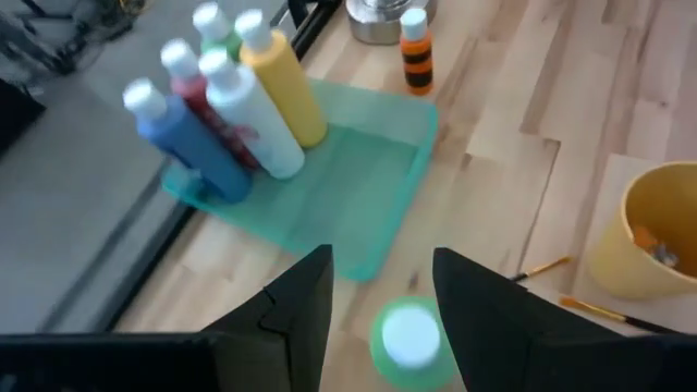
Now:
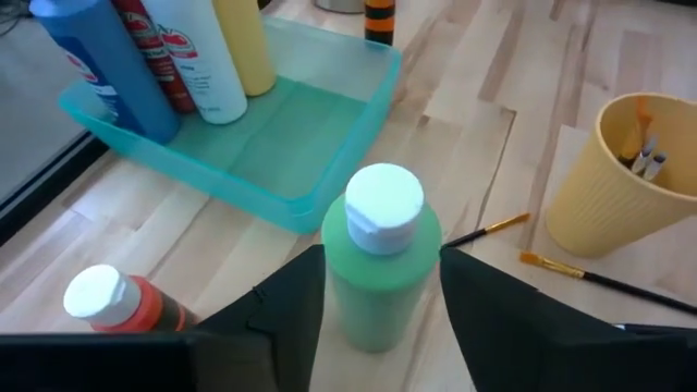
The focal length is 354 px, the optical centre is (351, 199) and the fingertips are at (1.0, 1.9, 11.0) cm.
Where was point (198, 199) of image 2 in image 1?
[272, 253]
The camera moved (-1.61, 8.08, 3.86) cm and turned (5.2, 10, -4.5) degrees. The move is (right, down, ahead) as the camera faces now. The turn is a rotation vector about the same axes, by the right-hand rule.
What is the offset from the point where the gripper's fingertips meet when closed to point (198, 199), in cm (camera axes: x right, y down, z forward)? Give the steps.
In image 1: (272, 253)
Lens distortion: small
Corrected for the turn = (272, 253) rotated by (-5.2, -10, 4.5) degrees = (196, 281)
Parallax in y = 281 - 199 = 82 px
Pixels from centre = 281 - 199 = 82 px
Depth = (focal length * move down - pixels from centre * move ahead) / parallax = (354 * 8.08 - 82 * 3.86) / 82 = (2860.32 - 316.52) / 82 = 2543.8 / 82 = 31.0 cm
Right of the camera = (x - centre x) * depth / focal length = (198 - 351) * 31.0 / 354 = -13.4 cm
Down from the camera = (y - centre y) * depth / focal length = (199 - 199) * 31.0 / 354 = 0.0 cm
From the fingertips = (right, down, depth) - fingertips = (-13.4, 0.0, 31.0) - (1.0, 1.9, 11.0) = (-14.4, -1.9, 20.0) cm
Between the fingers? no
